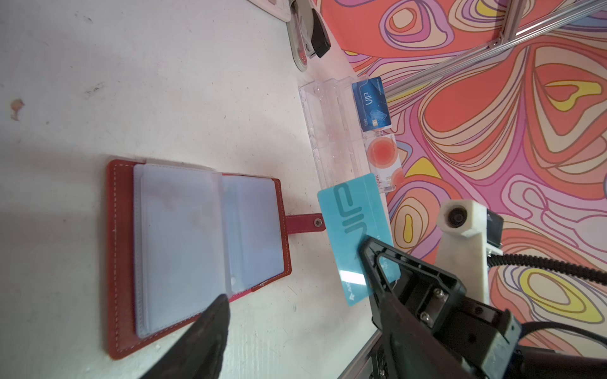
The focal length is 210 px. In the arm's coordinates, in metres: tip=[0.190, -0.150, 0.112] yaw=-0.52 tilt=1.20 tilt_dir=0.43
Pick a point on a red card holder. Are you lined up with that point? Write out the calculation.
Red card holder: at (125, 342)
Spot straight below the gripper: (184, 299)
Offset right in the image: about -0.026 m
Offset up in the image: about -0.019 m
Image right, in the arm's axes = (cos(yaw), sin(yaw)) = (cos(-0.52), sin(-0.52)) = (0.868, -0.497)
Image up, in the arm's axes = (-sin(yaw), cos(yaw)) = (0.497, 0.868)
Move = offset right * image right + offset up * image up = -0.026 * (0.868, -0.497) + (-0.019) * (0.497, 0.868) = (-0.032, -0.004) m
New position = tip + move = (0.190, -0.150) + (-0.032, -0.004) = (0.158, -0.154) m
Distance to move = sqrt((-0.032)^2 + (-0.004)^2) = 0.032 m
Lined up (within 0.02 m)? 0.032 >= 0.02, so no
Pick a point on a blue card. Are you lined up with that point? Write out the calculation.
Blue card: at (351, 201)
Spot straight below the gripper: (184, 299)
Offset right in the image: about 0.064 m
Offset up in the image: about 0.065 m
Image right, in the arm's axes = (cos(yaw), sin(yaw)) = (cos(-0.52), sin(-0.52)) = (0.868, -0.497)
Image up, in the arm's axes = (-sin(yaw), cos(yaw)) = (0.497, 0.868)
Move = offset right * image right + offset up * image up = 0.064 * (0.868, -0.497) + 0.065 * (0.497, 0.868) = (0.088, 0.025) m
New position = tip + move = (0.190, -0.150) + (0.088, 0.025) = (0.278, -0.125) m
Distance to move = sqrt(0.088^2 + 0.025^2) = 0.091 m
Lined up (within 0.02 m)? 0.091 >= 0.02, so no
